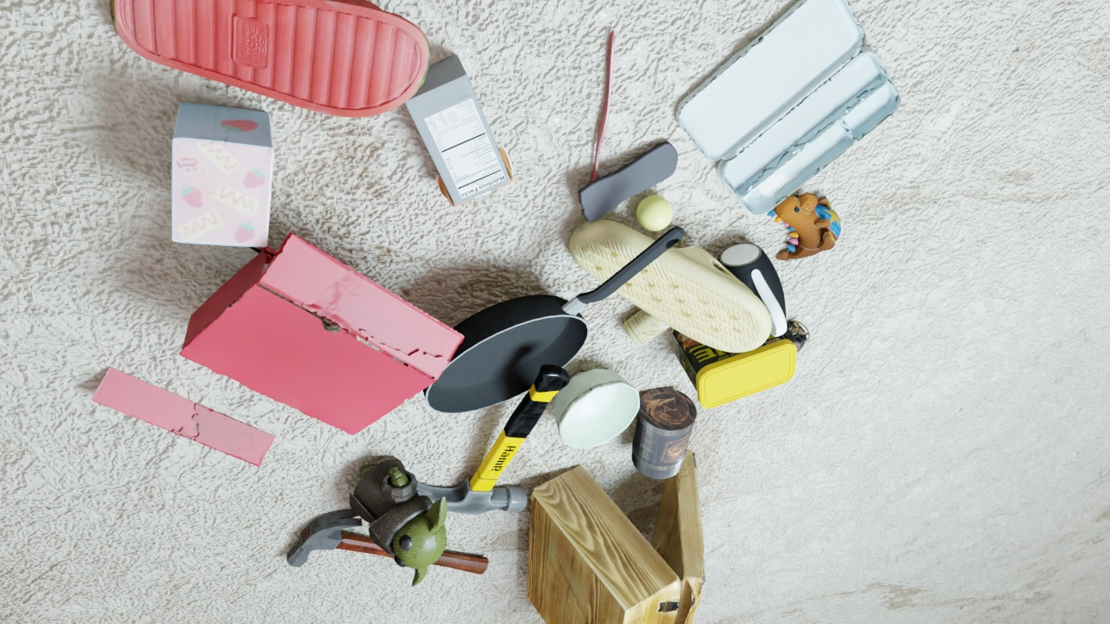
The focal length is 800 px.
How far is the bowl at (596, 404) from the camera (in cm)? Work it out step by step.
Edge pixels: (552, 408), (639, 407)
Physical size ≈ 11.4 cm
Size in pixels = √((639 − 552)² + (408 − 407)²) = 87 px
Depth = focal length × physical size / size in pixels = 800 × 11.4 / 87 = 104.8 cm
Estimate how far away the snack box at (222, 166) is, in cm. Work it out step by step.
Edge pixels: (222, 105), (222, 245)
Physical size ≈ 12.3 cm
Size in pixels = 245 − 105 = 140 px
Depth = focal length × physical size / size in pixels = 800 × 12.3 / 140 = 70.3 cm
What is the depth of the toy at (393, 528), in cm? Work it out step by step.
Edge pixels: (362, 468), (442, 555)
Physical size ≈ 15.3 cm
Size in pixels = √((442 − 362)² + (555 − 468)²) = 118 px
Depth = focal length × physical size / size in pixels = 800 × 15.3 / 118 = 103.7 cm
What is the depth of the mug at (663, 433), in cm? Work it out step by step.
Edge pixels: (670, 386), (655, 479)
Physical size ≈ 13.3 cm
Size in pixels = √((670 − 655)² + (479 − 386)²) = 94 px
Depth = focal length × physical size / size in pixels = 800 × 13.3 / 94 = 113.2 cm
